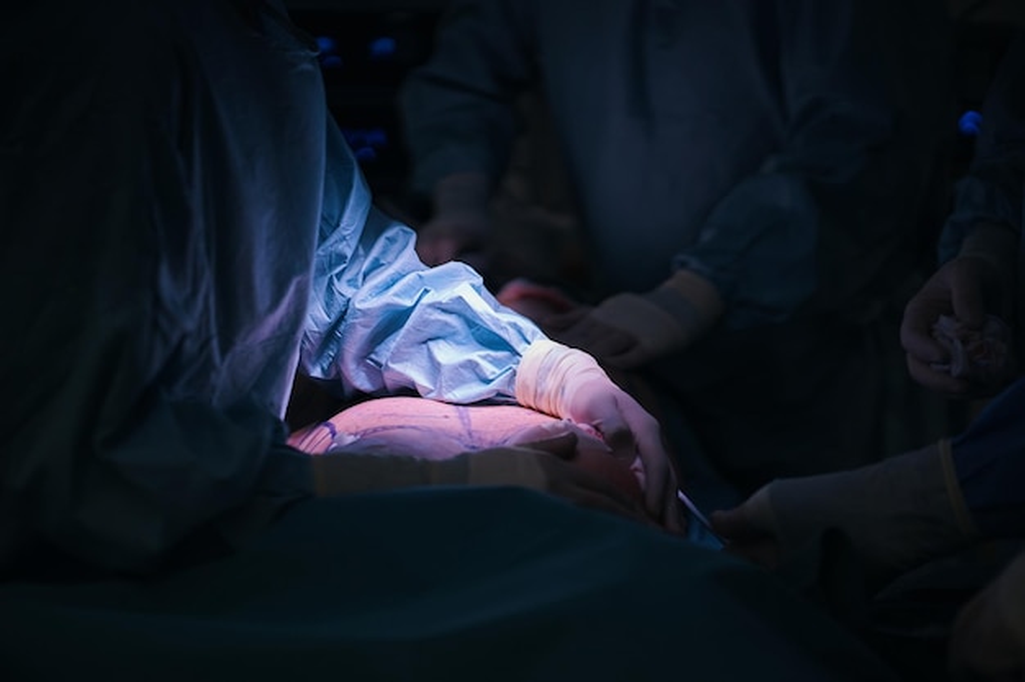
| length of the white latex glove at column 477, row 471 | 26 cm |
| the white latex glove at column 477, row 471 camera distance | 150 cm |
